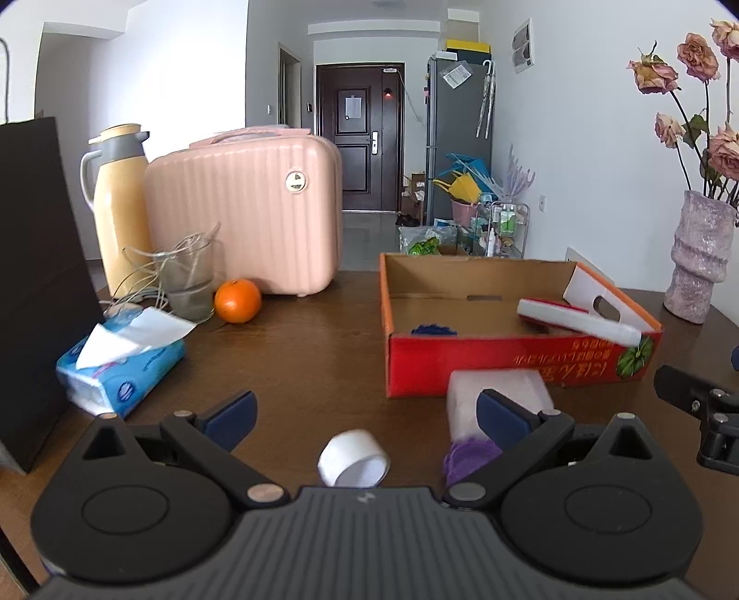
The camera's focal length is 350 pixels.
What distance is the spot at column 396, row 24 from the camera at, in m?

Approx. 3.195 metres

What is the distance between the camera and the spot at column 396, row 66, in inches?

Approx. 145.1 inches

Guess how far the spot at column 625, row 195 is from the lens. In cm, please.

Approx. 91.3 centimetres

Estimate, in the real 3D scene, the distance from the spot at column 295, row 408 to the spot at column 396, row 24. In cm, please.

Approx. 463.8 centimetres

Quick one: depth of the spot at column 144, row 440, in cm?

Approx. 7.8 centimetres

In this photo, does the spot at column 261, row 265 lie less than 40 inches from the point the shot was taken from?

Yes

